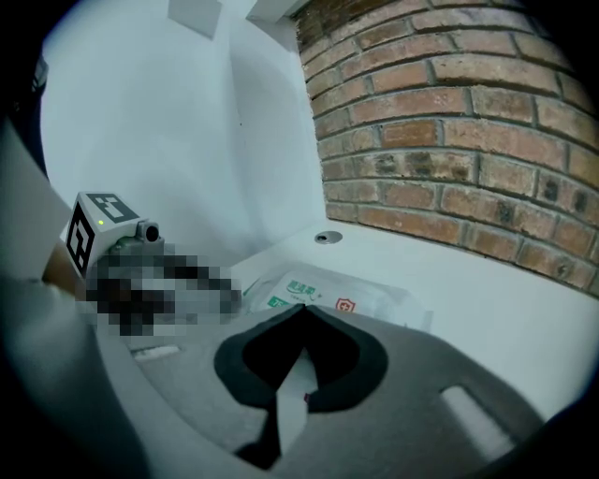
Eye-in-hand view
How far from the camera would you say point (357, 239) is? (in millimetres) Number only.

310

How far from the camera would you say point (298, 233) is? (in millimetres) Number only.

392

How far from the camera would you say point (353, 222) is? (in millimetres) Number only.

379

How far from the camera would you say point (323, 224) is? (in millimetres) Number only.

416

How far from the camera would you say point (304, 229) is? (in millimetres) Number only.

406

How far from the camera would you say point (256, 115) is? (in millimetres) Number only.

256

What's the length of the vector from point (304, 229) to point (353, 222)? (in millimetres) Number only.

139

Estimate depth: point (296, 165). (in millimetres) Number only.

347

